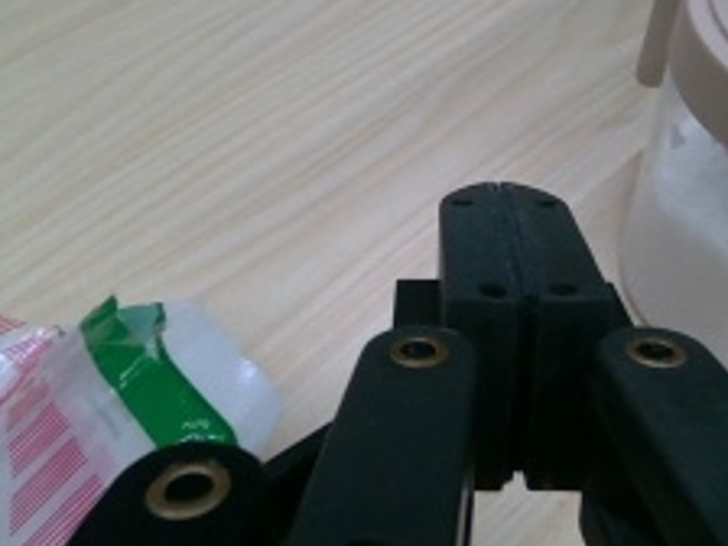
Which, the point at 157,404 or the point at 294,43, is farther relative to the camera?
the point at 294,43

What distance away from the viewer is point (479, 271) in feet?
0.292

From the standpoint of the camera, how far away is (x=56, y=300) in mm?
234

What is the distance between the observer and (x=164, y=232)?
24.5 cm

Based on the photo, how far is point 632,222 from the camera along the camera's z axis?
0.192 m

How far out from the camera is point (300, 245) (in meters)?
0.233

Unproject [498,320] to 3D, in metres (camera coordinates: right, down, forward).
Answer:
(0.016, 0.006, 0.083)

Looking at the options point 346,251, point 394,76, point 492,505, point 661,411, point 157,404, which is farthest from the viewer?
point 394,76

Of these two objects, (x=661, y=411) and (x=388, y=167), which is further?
(x=388, y=167)

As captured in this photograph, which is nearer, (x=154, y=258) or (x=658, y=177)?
(x=658, y=177)

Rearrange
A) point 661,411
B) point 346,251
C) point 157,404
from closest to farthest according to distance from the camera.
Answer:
point 661,411 → point 157,404 → point 346,251

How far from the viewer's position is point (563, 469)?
0.083m

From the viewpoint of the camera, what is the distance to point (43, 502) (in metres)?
0.138

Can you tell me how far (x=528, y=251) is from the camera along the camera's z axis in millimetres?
92

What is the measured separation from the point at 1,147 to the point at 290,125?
0.358 ft

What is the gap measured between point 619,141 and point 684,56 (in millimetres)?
107

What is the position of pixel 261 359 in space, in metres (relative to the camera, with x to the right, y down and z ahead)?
(-0.029, 0.025, 0.211)

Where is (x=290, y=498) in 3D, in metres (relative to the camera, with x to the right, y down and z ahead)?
(-0.007, 0.022, 0.070)

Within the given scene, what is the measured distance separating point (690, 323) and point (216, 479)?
0.492ft

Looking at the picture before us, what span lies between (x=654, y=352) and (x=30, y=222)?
232mm

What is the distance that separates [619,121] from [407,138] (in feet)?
0.254

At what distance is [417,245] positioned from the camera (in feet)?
0.743

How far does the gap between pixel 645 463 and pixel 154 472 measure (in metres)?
0.043
